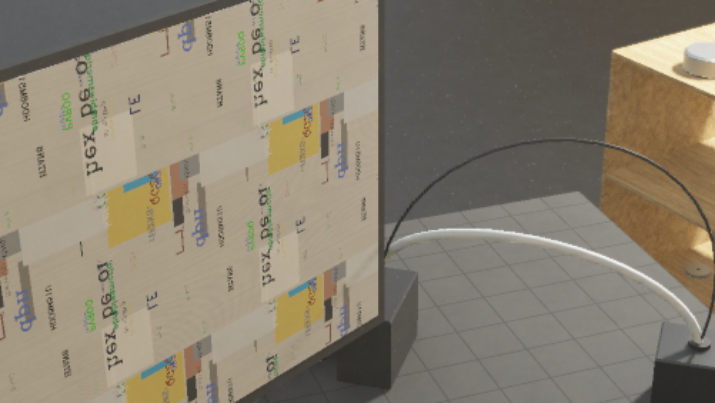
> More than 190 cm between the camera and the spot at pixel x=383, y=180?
Nope.
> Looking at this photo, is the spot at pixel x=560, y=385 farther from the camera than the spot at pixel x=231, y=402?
Yep.
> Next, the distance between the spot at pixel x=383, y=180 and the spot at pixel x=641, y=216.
It comes to 137 cm.
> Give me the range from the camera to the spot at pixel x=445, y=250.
Close to 164 cm.
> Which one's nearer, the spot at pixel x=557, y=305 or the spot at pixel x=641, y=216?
The spot at pixel x=557, y=305 is in front.
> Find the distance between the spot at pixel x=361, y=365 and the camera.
Close to 138 cm.
